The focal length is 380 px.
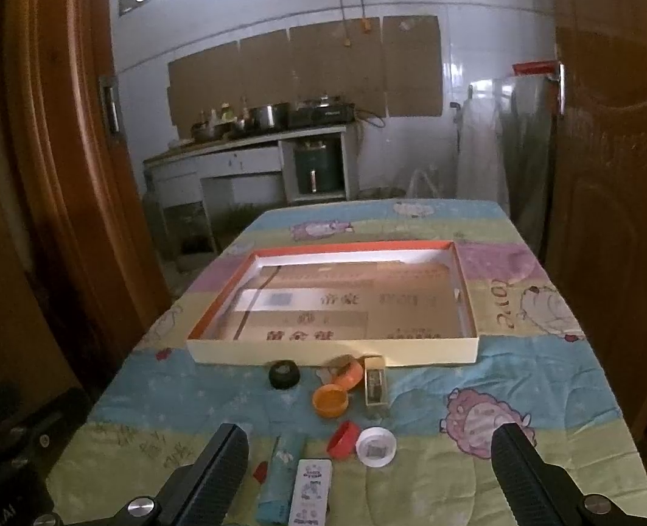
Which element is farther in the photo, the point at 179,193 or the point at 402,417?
the point at 179,193

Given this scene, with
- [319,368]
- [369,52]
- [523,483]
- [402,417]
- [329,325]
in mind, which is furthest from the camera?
[369,52]

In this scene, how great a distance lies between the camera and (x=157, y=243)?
2434 mm

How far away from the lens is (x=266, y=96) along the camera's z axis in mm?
2243

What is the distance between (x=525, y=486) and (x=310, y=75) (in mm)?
2411

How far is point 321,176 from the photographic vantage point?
198.3 cm

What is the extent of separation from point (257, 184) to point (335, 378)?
2044mm

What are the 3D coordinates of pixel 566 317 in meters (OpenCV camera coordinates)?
(0.281, 0.055, 0.368)

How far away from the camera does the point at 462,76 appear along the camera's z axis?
6.432 feet

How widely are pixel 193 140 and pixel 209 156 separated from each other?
0.251 m

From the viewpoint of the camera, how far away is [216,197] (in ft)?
7.125

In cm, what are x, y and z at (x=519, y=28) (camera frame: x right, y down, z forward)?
(109.3, -150.0, 173.6)

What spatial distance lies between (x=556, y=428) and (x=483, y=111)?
1466 mm

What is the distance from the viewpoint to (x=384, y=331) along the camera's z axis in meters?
0.392

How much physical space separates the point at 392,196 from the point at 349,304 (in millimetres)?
1861

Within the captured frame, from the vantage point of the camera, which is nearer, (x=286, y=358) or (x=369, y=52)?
(x=286, y=358)

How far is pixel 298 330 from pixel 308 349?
67 millimetres

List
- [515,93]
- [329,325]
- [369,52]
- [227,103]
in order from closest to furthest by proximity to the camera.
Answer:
1. [329,325]
2. [515,93]
3. [369,52]
4. [227,103]

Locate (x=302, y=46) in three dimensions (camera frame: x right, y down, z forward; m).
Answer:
(-0.172, -1.360, 2.073)

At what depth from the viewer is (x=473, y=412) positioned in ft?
0.899

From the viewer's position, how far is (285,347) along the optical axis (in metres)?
0.355

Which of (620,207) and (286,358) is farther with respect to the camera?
(620,207)

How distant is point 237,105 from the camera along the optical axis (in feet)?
7.530
